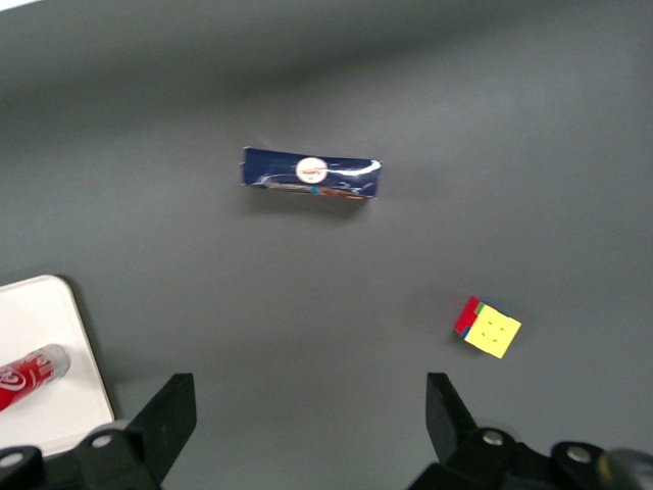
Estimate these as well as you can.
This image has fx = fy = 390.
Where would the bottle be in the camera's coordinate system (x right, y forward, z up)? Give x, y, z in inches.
(-16.1, 21.8, -6.7)
